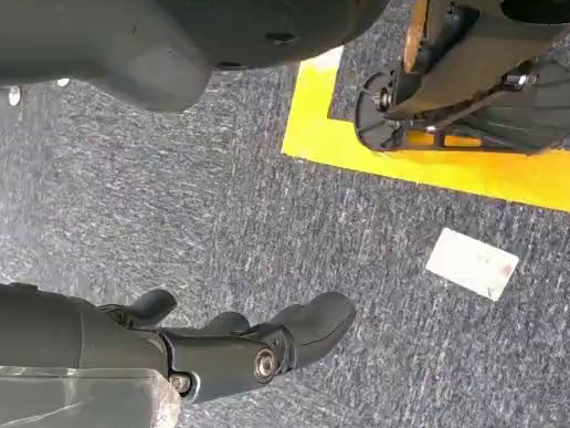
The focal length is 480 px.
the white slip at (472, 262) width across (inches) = 2.1
